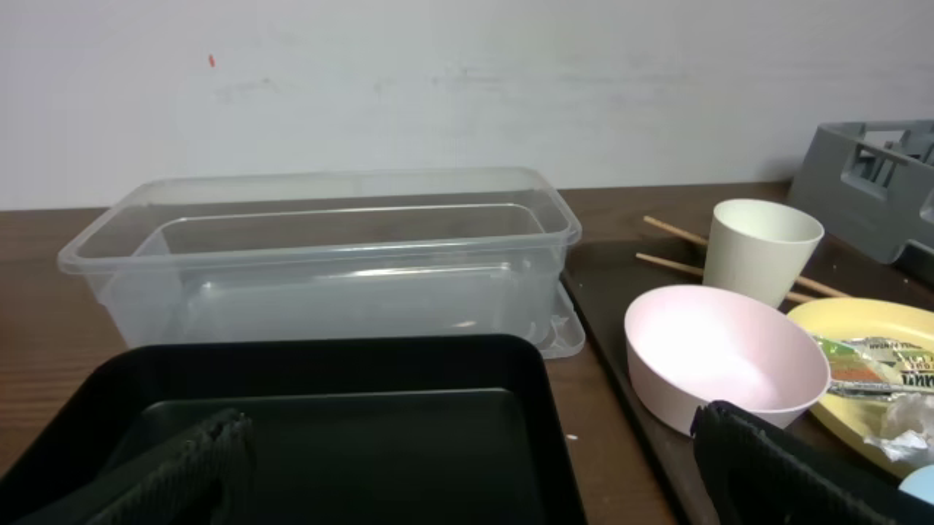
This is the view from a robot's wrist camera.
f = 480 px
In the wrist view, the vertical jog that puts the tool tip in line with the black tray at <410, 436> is 6.0 inches down.
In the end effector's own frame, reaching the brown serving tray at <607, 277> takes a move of 5.1 inches to the right, 5.4 inches down and 12.8 inches forward.
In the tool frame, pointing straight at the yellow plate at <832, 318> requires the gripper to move down.
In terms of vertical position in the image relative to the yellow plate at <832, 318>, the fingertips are further down.
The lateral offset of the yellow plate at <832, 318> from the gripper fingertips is 11.4 inches to the right.
